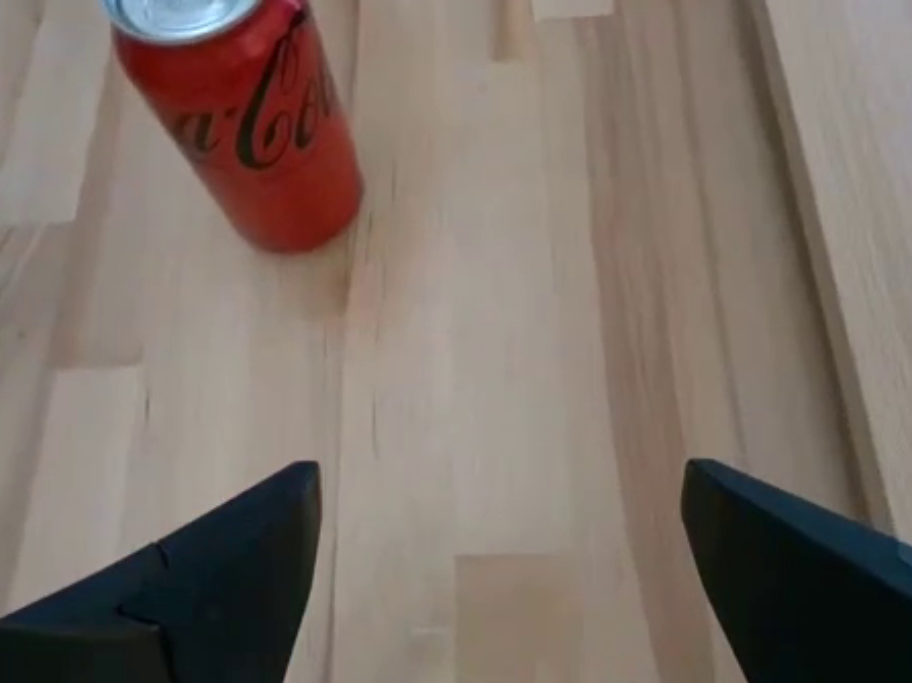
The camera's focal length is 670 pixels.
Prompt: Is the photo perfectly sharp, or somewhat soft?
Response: Somewhat soft

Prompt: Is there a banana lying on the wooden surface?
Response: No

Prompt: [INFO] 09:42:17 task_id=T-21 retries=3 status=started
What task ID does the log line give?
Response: T-21

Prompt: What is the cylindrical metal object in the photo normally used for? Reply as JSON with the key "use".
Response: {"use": "holding a drink"}

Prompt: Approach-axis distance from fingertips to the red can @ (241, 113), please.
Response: roughly 13.7 cm

